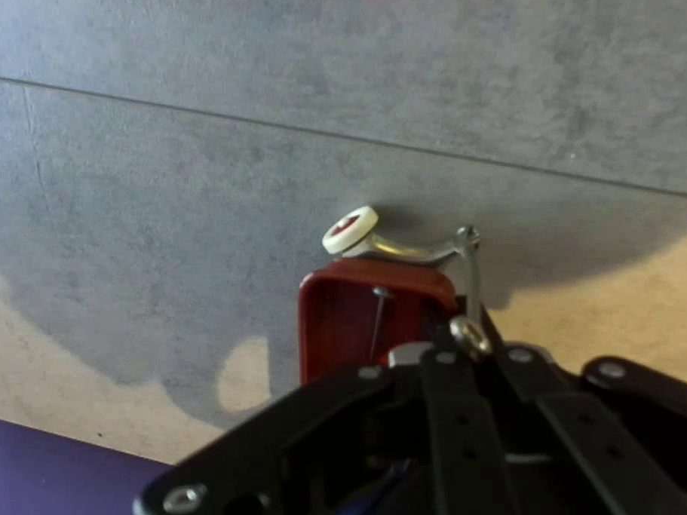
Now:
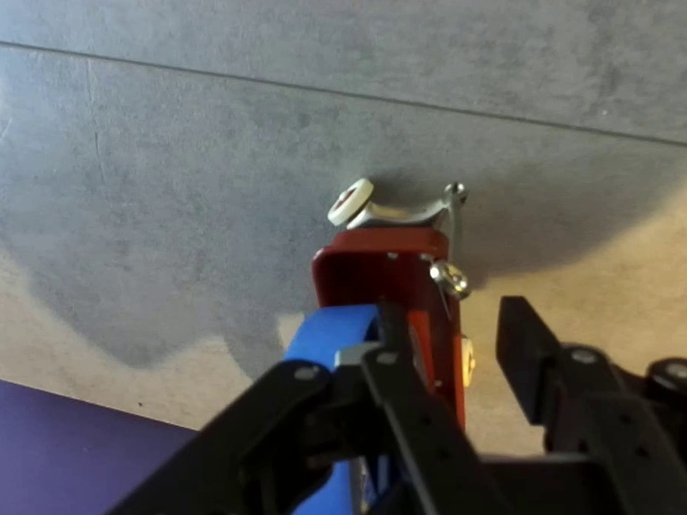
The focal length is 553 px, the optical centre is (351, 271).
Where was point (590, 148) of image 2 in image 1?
[558, 191]
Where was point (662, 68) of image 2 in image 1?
[633, 112]
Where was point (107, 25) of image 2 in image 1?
[43, 51]
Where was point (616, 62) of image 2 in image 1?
[584, 104]
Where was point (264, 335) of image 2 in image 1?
[223, 369]
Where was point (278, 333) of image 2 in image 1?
[239, 368]
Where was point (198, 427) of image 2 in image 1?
[161, 458]
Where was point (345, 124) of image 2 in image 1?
[301, 161]
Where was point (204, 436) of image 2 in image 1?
on the gripper
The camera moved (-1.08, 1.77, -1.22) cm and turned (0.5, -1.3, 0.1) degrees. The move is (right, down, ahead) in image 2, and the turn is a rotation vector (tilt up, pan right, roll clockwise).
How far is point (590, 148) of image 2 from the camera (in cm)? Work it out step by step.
In image 1: (558, 191)
Lens distortion: small
Corrected for the turn = (558, 191) rotated by (-0.5, 1.3, -0.1) degrees = (572, 195)
Shift in y = 195 - 148 = 47 px
Pixels from centre = 195 - 271 = -76 px
Depth = (focal length · move down - pixels from centre · move ahead) / shift = (553 · 1.77 - (-76) · (-1.22)) / 47 = (978.81 - 92.72) / 47 = 886.09 / 47 = 18.9 cm
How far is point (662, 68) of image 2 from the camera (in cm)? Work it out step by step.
In image 1: (633, 112)
Lens distortion: small
Corrected for the turn = (633, 112) rotated by (-0.5, 1.3, -0.1) degrees = (648, 115)
Shift in y = 115 - 68 = 47 px
Pixels from centre = 115 - 271 = -156 px
Depth = (focal length · move down - pixels from centre · move ahead) / shift = (553 · 1.77 - (-156) · (-1.22)) / 47 = (978.81 - 190.32) / 47 = 788.49 / 47 = 16.8 cm
